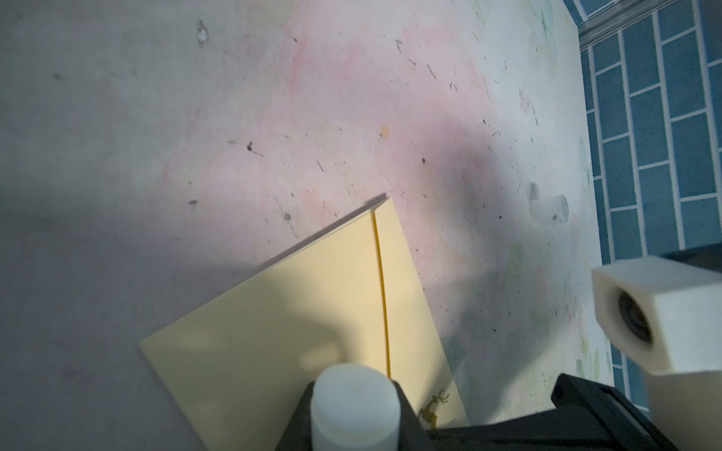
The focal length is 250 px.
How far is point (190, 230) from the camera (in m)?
0.079
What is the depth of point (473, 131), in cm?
19.3
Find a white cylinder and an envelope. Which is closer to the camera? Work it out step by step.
White cylinder: at (354, 400), depth ≈ 6.1 cm
Envelope: at (337, 306), depth ≈ 10.7 cm
Comparison: 6.1 < 10.7
Answer: white cylinder
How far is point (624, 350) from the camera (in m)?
0.097
